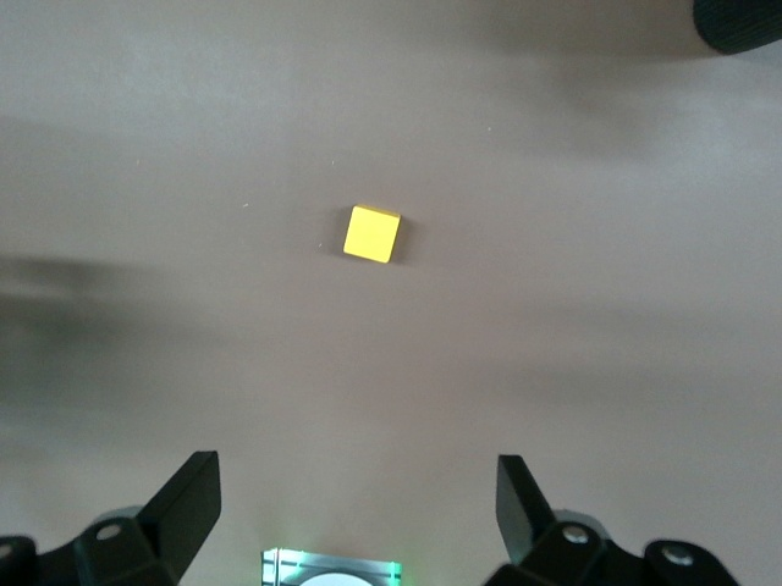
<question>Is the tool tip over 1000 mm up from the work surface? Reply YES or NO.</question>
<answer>NO.</answer>
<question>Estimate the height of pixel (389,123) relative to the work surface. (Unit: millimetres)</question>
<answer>0</answer>
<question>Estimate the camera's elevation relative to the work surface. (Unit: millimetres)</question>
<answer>542</answer>
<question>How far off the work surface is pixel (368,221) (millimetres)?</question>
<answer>47</answer>
